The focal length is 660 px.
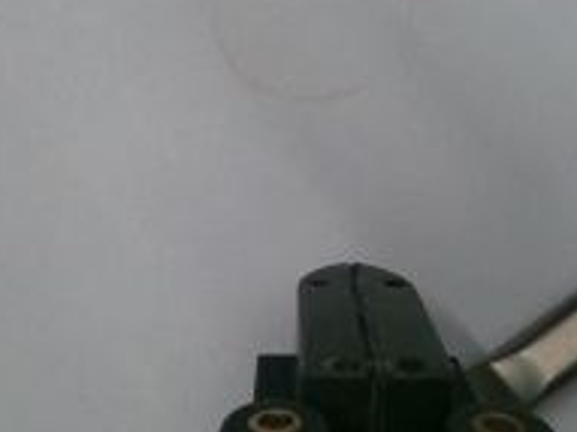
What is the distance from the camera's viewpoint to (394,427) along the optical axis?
70 mm

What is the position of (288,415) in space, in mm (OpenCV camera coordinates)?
(0, 21, 67)

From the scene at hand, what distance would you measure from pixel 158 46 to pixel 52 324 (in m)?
0.06

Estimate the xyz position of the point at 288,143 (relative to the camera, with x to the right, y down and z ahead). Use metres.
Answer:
(0.000, -0.013, 0.125)

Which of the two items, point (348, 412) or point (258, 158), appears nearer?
point (348, 412)

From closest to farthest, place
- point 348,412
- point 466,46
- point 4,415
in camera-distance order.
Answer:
point 348,412 → point 4,415 → point 466,46

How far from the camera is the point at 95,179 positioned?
12.4cm

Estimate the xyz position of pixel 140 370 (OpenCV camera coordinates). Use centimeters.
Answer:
(-2.5, 2.7, 11.1)

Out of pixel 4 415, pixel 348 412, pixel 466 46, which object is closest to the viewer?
pixel 348 412

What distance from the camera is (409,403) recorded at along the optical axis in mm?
69

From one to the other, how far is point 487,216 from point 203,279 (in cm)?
5.2

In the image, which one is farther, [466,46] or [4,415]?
[466,46]

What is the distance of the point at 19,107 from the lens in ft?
0.43

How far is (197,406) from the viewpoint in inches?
4.27

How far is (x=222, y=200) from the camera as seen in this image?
0.12m

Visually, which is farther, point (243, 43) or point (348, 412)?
point (243, 43)

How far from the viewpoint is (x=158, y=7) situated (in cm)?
13.7

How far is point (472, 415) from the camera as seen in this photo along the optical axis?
6.7 cm

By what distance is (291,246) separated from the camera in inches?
4.63

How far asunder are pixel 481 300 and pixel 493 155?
0.03m

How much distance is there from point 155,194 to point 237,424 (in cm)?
6.5

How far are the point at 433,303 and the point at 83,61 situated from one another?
83 millimetres

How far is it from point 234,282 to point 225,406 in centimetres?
2.2
